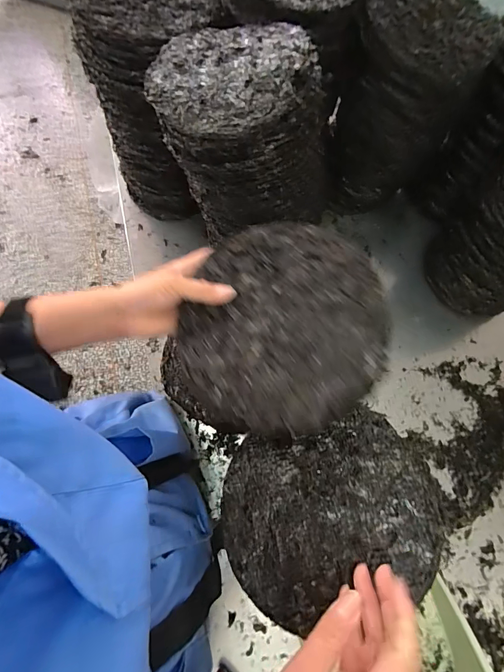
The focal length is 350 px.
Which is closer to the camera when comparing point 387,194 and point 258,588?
point 258,588

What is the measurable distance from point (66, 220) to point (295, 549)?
6.078ft

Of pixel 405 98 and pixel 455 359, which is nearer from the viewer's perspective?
pixel 405 98

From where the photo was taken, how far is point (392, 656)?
0.687ft

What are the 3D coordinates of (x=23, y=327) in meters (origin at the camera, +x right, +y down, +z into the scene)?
(-0.204, -0.009, 0.329)

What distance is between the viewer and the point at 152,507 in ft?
1.131

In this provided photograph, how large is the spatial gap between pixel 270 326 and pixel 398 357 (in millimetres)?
424

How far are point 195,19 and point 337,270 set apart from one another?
419 mm

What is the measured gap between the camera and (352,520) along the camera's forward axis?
32.3 cm

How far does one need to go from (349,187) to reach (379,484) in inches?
24.38

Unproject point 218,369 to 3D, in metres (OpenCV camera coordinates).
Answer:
(-0.030, 0.030, 0.326)

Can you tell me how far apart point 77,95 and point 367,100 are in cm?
220.2

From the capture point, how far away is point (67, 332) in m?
0.340

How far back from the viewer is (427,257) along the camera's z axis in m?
0.706

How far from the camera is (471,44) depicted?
45.4 cm

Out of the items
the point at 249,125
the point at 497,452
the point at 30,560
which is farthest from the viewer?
the point at 497,452

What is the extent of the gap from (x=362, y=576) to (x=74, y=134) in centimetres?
237.3

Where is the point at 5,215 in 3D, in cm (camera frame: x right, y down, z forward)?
(-118.3, -58.6, 174.6)

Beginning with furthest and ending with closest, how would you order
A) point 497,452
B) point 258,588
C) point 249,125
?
1. point 497,452
2. point 249,125
3. point 258,588

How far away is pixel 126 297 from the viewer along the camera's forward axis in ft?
1.098

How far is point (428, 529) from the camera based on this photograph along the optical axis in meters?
0.311

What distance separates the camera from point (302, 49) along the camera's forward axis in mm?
375

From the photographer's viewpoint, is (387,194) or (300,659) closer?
(300,659)
